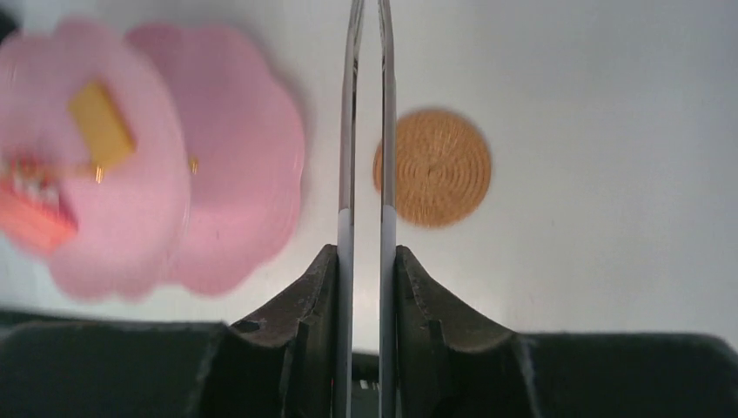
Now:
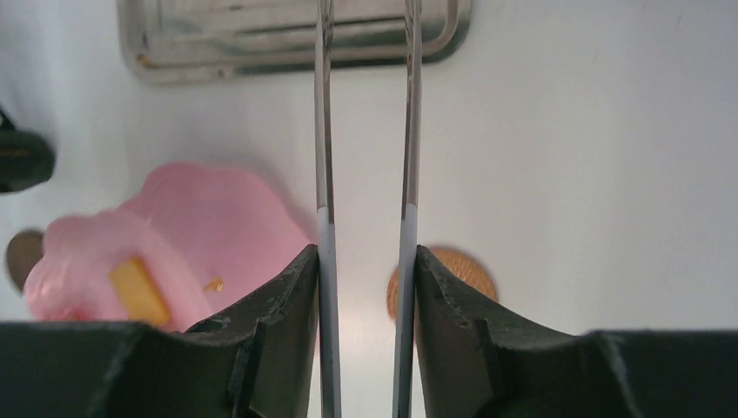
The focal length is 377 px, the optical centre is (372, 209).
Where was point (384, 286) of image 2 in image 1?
[372, 156]
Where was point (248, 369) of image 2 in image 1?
on the gripper
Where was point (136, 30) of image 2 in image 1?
out of view
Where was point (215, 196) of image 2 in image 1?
[194, 64]
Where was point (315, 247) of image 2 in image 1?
on the gripper
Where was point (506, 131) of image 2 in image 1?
out of view
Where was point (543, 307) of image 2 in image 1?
[540, 169]
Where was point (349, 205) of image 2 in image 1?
[337, 67]
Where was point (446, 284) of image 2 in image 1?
on the gripper
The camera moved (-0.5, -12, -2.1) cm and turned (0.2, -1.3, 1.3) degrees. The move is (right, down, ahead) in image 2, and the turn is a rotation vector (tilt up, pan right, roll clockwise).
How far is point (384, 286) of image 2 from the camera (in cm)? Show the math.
Same point in image 1: (372, 156)
Lens distortion: small
With the camera's turn undone = (372, 156) rotated by (-0.2, 1.3, -1.3) degrees = (379, 157)
Parallax in y = 157 - 286 = -129 px
Pixels from centre = 157 - 209 = -52 px
Depth = (focal length * move down - pixels from centre * move ahead) / parallax = (377 * (-12) - (-52) * (-2.1)) / (-129) = (-4524 - 109.2) / (-129) = -4633.2 / (-129) = 35.9 cm
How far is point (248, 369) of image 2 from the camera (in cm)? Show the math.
Same point in image 1: it moves with the camera, so can't triangulate
Estimated depth: about 5.6 cm
